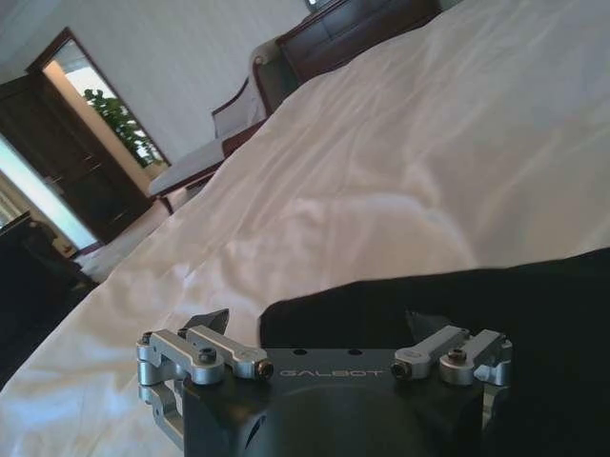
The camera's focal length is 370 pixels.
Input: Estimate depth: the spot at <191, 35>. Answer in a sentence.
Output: Along the camera's viewing axis, the spot at <191, 35> is 345.0 cm out.
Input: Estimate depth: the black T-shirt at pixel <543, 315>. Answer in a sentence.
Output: Along the camera's viewing axis, the black T-shirt at pixel <543, 315> is 20.6 cm out.
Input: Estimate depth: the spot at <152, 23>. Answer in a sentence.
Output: Along the camera's viewing axis, the spot at <152, 23> is 347.1 cm out.
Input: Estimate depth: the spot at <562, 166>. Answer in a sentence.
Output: Along the camera's viewing axis, the spot at <562, 166> is 30.7 cm out.
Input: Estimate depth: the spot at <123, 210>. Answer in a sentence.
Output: Along the camera's viewing axis, the spot at <123, 210> is 462.2 cm out.
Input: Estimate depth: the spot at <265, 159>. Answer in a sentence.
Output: Along the camera's viewing axis, the spot at <265, 159> is 84.4 cm out.
